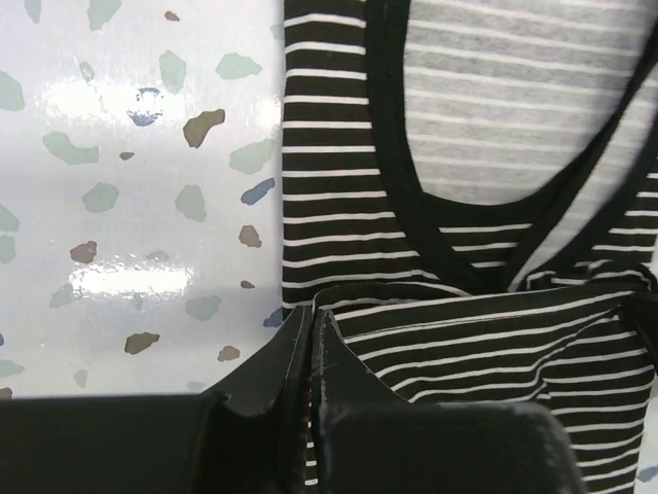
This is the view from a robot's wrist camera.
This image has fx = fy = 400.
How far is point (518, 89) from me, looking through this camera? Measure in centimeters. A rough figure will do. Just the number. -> 18
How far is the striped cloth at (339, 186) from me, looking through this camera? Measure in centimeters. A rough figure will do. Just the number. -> 17
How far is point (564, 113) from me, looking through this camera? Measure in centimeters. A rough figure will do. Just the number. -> 18
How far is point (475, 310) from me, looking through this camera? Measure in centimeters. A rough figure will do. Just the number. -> 18
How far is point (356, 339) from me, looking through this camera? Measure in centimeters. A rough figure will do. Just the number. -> 18
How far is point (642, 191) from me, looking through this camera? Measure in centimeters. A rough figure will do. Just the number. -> 20
